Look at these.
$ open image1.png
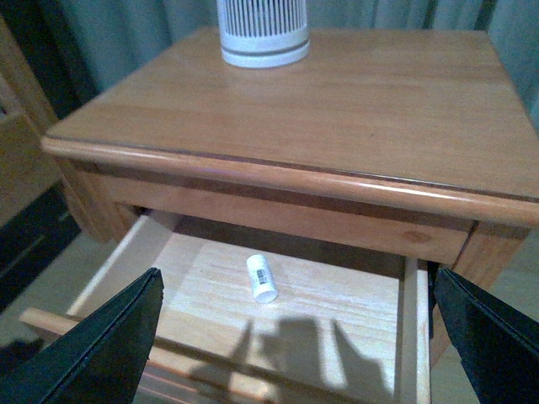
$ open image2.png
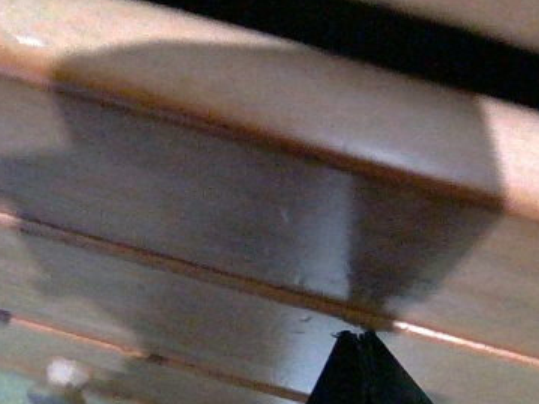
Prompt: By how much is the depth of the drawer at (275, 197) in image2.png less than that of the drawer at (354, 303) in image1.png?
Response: 13.3 inches

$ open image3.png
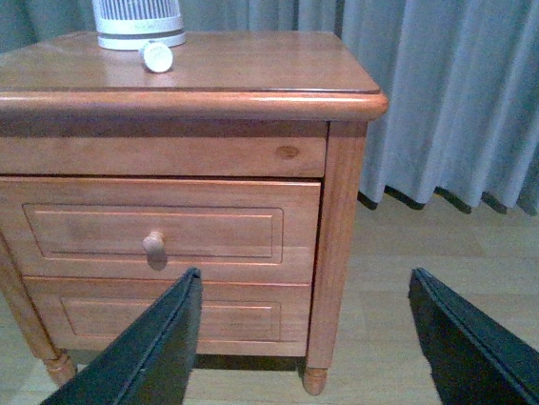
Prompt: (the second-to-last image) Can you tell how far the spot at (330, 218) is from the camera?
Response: About 2.7 inches

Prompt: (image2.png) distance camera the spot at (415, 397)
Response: About 3.1 inches

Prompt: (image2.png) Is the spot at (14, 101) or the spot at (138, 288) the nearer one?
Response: The spot at (14, 101)

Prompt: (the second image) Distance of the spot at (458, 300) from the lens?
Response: About 3.1 inches

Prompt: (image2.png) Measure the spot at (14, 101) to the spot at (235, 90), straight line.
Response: About 0.9 inches

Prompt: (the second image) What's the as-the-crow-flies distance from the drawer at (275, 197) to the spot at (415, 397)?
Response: About 1.3 inches

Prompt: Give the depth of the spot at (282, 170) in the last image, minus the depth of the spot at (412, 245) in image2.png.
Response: 14.0 inches

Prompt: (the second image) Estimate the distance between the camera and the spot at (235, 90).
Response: About 2.4 inches

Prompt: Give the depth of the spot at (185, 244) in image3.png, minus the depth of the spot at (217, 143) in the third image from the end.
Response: 7.2 inches

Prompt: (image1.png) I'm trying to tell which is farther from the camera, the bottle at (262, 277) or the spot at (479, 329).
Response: The bottle at (262, 277)

